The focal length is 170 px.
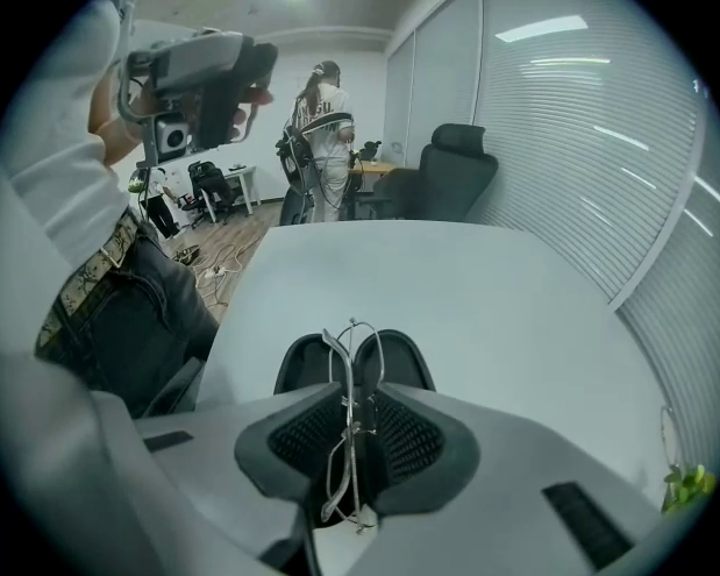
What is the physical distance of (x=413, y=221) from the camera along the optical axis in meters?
0.47

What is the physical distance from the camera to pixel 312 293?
264mm

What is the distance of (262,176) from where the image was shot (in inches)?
95.94

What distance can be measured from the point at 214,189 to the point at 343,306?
3.05m

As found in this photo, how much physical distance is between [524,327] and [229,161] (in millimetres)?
3845

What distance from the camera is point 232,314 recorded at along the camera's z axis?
0.23 m

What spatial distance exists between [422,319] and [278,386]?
0.632 feet

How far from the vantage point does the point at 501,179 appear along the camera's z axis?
662 millimetres

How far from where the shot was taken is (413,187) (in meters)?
1.06

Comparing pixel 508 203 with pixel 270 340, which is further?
pixel 508 203

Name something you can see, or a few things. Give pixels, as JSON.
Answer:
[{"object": "open black oval case", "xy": [403, 356]}, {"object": "thin wire-framed glasses", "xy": [332, 346]}]

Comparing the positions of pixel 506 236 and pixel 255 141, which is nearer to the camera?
pixel 506 236

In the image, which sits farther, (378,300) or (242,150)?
(242,150)

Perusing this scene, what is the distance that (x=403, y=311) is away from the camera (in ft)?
0.80

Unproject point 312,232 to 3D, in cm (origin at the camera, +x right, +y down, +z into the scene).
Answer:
(-11.6, -13.6, 41.0)

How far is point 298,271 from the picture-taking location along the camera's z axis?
302 mm

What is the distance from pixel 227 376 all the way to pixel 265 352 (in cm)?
5.5

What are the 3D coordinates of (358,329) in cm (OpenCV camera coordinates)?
(-0.2, 5.4, 22.1)
